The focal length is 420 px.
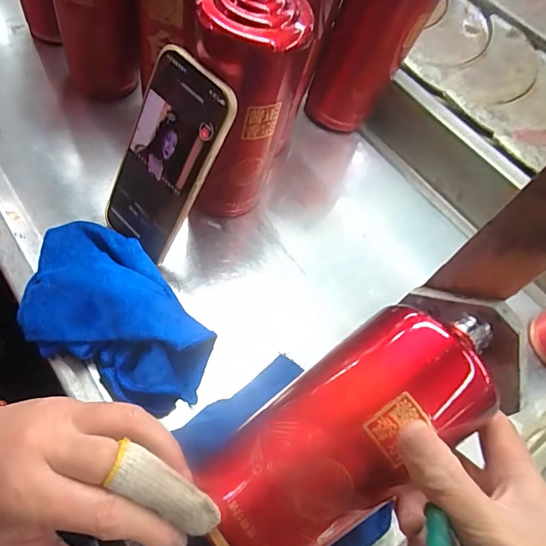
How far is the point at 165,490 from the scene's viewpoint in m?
0.18

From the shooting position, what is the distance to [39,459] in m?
0.17

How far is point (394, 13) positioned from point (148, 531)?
1.563 feet

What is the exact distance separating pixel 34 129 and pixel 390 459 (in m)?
0.46

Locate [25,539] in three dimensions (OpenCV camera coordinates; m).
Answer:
(-0.123, 0.132, 0.179)

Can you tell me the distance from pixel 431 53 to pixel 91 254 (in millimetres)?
471

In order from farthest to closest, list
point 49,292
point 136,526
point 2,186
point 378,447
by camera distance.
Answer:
point 2,186
point 49,292
point 378,447
point 136,526

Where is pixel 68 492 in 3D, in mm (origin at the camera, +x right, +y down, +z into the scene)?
(-90, 96, 164)

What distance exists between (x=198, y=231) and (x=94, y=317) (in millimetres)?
150

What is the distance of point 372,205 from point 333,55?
166 millimetres

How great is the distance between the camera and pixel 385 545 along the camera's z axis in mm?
297

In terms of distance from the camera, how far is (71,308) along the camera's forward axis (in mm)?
307

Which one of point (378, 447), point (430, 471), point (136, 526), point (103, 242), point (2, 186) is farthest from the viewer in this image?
point (2, 186)

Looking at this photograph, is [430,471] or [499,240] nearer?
[430,471]

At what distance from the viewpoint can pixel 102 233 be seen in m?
0.35

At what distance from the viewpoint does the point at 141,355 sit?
0.988 ft

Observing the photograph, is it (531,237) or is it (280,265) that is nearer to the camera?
(531,237)

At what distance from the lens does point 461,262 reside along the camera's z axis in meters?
0.28

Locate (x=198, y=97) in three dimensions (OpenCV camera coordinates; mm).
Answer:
(-56, -121, 314)

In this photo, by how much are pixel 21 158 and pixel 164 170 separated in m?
0.19

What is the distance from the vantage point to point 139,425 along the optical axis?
197mm

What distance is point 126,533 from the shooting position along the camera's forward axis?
167 millimetres

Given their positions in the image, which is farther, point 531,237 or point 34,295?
point 34,295
